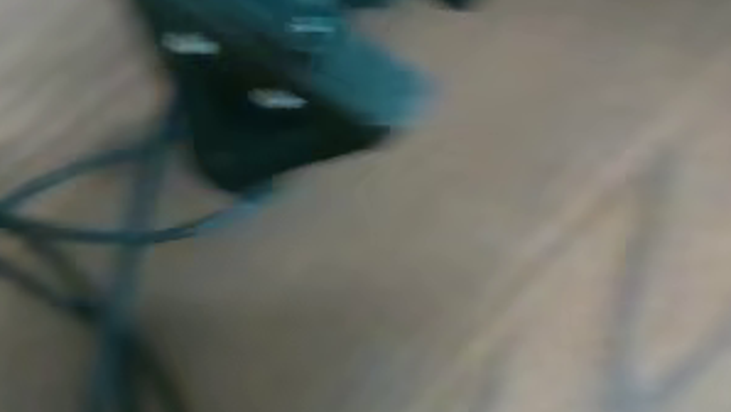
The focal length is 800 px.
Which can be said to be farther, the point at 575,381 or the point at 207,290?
the point at 207,290

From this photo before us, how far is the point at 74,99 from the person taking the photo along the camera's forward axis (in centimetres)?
35.8

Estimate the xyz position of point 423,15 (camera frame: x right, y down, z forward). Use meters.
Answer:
(0.025, -0.084, 0.366)

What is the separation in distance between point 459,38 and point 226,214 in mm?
128

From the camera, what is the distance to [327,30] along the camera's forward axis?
15.9 cm

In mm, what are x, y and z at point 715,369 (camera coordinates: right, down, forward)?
(127, 60, 294)

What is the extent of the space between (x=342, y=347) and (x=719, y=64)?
19.8 centimetres

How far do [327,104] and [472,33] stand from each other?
8.42 inches

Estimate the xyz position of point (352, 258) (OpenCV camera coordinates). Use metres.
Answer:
(-0.006, 0.022, 0.319)

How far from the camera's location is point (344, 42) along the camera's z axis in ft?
0.532

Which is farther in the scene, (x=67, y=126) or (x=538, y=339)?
(x=67, y=126)

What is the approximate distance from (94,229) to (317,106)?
0.651 ft

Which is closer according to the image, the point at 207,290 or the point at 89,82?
the point at 207,290

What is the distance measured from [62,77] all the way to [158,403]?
16.1 cm

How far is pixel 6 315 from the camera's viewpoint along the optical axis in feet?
1.036

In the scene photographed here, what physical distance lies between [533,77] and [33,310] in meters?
0.231

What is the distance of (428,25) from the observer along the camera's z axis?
1.194 feet

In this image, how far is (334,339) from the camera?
0.305 m

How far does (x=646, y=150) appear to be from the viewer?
1.092 ft

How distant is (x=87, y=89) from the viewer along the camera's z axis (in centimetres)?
36.0

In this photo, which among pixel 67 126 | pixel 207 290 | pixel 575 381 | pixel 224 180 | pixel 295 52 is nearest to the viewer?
pixel 295 52

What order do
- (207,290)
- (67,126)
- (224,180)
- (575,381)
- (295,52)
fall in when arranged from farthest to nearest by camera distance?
(67,126)
(207,290)
(575,381)
(224,180)
(295,52)

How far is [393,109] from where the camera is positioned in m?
0.164
